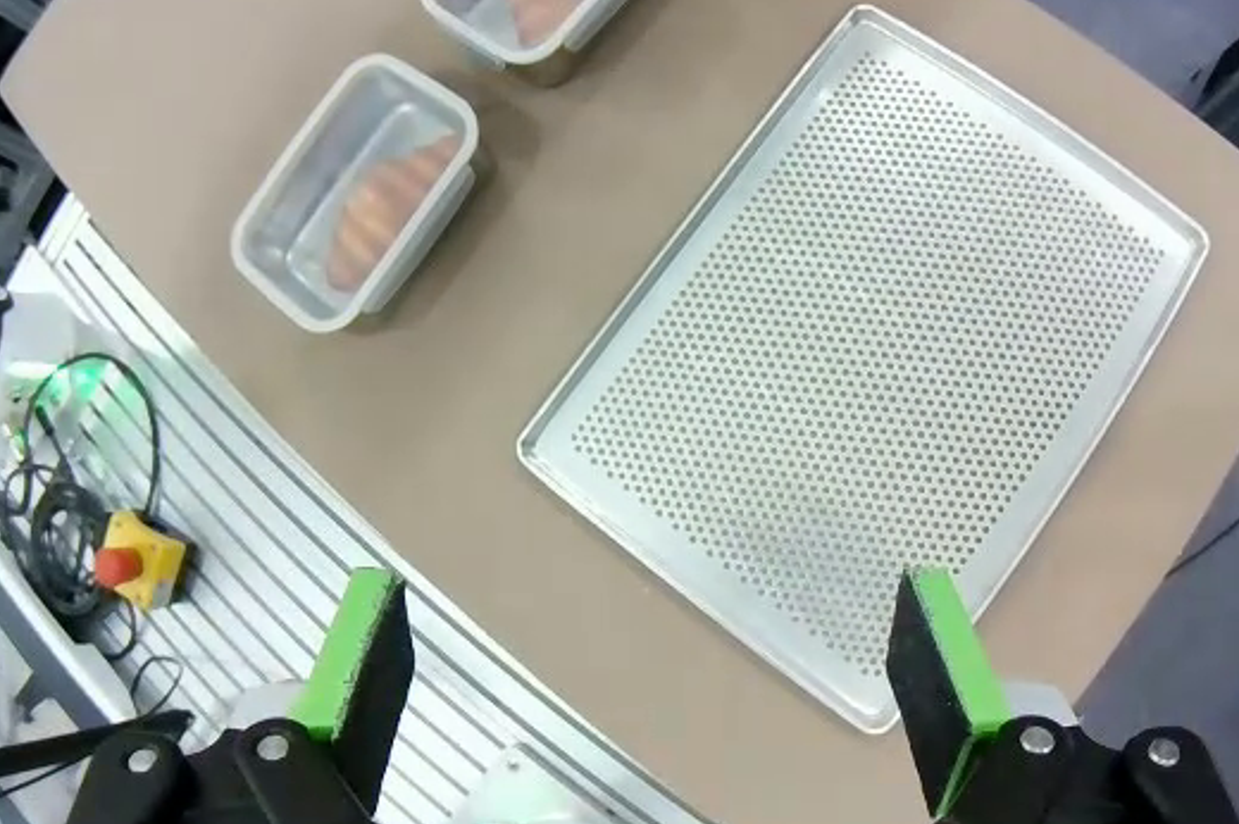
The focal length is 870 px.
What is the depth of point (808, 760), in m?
0.508
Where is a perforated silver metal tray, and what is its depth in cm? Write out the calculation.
Pixel: (889, 336)
Endpoints: (689, 218), (1056, 499)
Span in pixels = sqrt((1056 - 689)^2 + (499 - 218)^2) = 462 px
Real span ≈ 30.7 cm
Depth = focal length * real span / span in pixels = 870 * 30.7 / 462 = 57.8 cm
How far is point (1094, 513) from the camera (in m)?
0.502
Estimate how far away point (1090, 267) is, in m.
0.530
